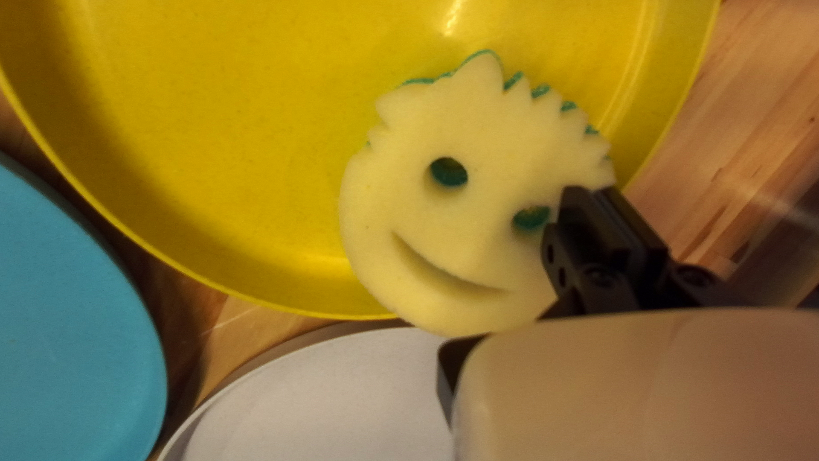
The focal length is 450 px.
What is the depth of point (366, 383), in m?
0.258
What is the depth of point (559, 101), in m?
0.141
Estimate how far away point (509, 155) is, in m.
0.147
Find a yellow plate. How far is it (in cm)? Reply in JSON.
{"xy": [192, 101], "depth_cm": 16.8}
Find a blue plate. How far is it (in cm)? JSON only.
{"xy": [83, 388], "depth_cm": 21.6}
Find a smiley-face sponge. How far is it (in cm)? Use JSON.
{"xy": [470, 159], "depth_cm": 14.8}
